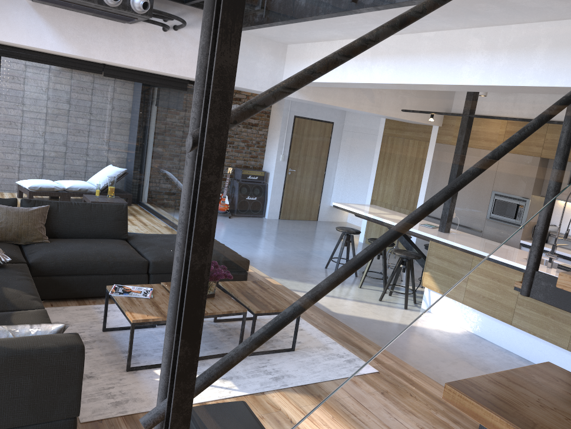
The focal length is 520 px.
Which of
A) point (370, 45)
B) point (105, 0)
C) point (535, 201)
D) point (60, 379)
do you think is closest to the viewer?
point (370, 45)

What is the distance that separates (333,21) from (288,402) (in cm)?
53

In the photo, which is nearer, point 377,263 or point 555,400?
point 377,263

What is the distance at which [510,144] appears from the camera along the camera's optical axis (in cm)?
91

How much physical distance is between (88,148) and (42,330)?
4453 mm

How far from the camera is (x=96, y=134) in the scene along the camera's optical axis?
21.1 ft

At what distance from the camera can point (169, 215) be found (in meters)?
6.86

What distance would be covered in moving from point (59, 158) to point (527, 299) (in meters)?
5.48

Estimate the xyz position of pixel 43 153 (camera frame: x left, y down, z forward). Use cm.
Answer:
(292, -73, 631)

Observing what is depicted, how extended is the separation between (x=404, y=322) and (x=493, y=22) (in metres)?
0.49

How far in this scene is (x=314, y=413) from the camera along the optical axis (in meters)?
3.16

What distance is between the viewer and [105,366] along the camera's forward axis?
332cm

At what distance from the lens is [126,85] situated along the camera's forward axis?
641 centimetres

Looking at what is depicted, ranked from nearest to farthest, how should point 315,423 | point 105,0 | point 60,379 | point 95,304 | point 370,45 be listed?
point 370,45
point 60,379
point 315,423
point 95,304
point 105,0

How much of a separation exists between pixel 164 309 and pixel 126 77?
3.49 m

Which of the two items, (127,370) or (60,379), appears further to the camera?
(127,370)

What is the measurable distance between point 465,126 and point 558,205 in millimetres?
7294

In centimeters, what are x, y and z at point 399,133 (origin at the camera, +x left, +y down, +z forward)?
(-17, -12, 76)

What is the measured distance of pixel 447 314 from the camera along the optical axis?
5946 millimetres

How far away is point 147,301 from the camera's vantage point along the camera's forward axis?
11.8 ft

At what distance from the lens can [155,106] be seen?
6.54 metres

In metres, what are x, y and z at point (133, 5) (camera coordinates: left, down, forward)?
(1.38, -1.89, 4.75)

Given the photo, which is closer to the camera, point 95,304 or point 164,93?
point 95,304
